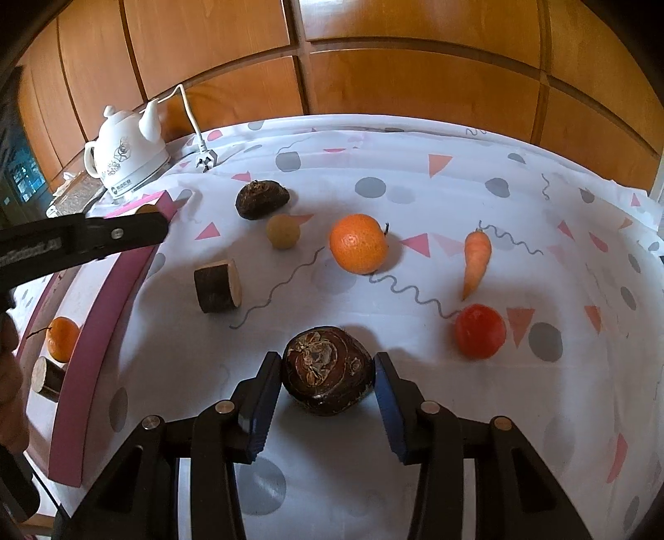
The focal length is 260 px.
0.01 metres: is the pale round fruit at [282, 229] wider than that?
yes
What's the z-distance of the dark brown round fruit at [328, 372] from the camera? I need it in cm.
10.5 centimetres
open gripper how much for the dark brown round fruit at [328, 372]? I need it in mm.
42 millimetres
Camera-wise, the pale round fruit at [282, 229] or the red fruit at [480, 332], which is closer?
the red fruit
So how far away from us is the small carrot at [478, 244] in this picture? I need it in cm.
15.5 centimetres
